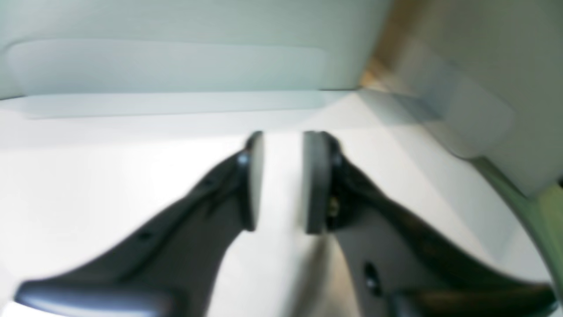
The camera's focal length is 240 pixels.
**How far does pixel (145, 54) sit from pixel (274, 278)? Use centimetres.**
around 40.9 cm

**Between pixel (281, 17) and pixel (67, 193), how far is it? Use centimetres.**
around 41.5 cm

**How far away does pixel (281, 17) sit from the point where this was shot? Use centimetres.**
around 40.5 cm

